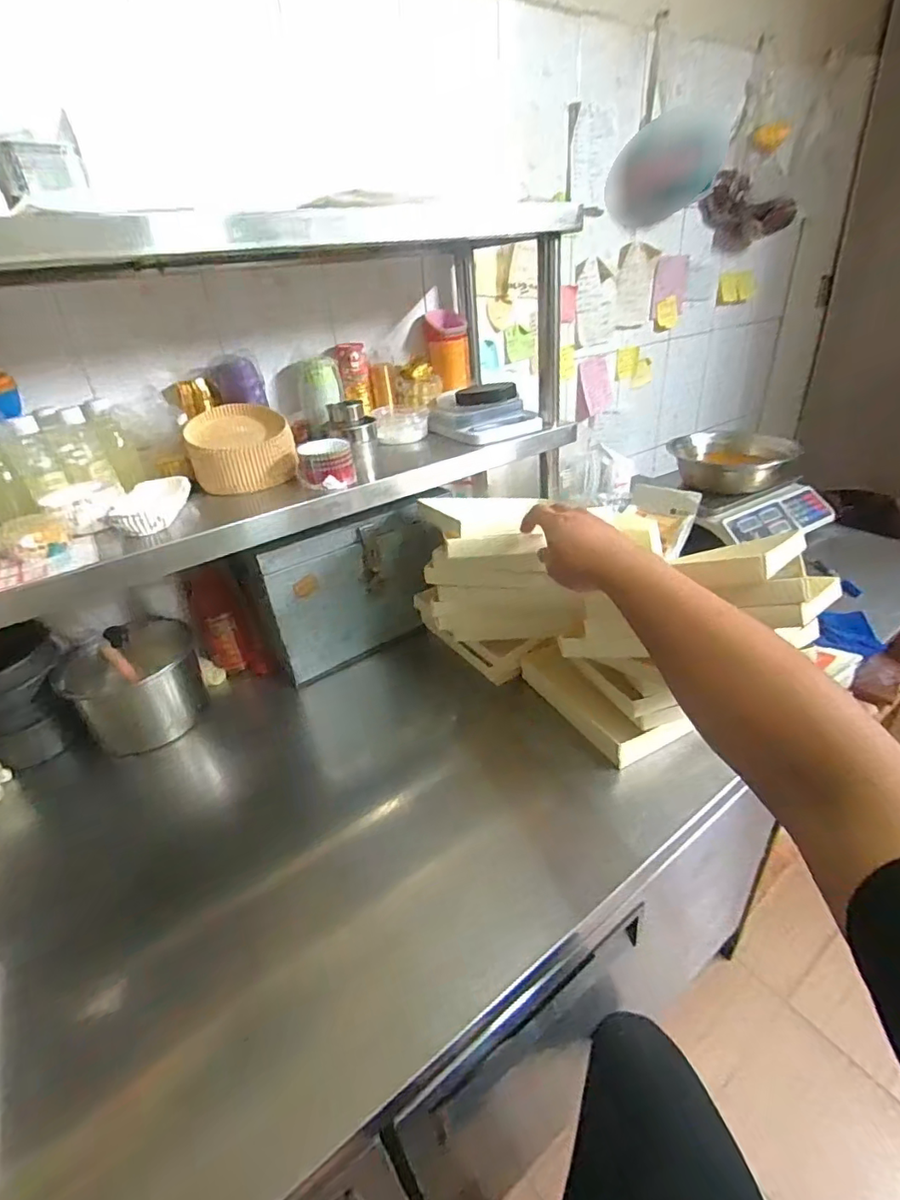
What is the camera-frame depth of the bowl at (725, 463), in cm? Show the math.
Edge pixels: (668, 451), (800, 451)
Physical size across the line of sight ≈ 30.8 cm
Size in pixels = 800 - 668 = 132 px
Focal length ≈ 530 px
Depth = focal length × physical size / size in pixels = 530 × 30.8 / 132 = 123.7 cm
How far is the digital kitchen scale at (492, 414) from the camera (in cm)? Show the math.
Edge pixels: (432, 433), (536, 414)
Physical size across the line of sight ≈ 18.8 cm
Size in pixels = √((536 - 432)² + (433 - 414)²) = 106 px
Depth = focal length × physical size / size in pixels = 530 × 18.8 / 106 = 94.0 cm
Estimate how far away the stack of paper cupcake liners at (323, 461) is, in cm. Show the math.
Edge pixels: (297, 466), (355, 466)
Physical size across the line of sight ≈ 8.4 cm
Size in pixels = 355 - 297 = 58 px
Depth = focal length × physical size / size in pixels = 530 × 8.4 / 58 = 76.8 cm
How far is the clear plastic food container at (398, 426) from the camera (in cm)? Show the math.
Edge pixels: (375, 426), (428, 426)
Physical size across the line of sight ≈ 9.7 cm
Size in pixels = 428 - 375 = 53 px
Depth = focal length × physical size / size in pixels = 530 × 9.7 / 53 = 97.0 cm
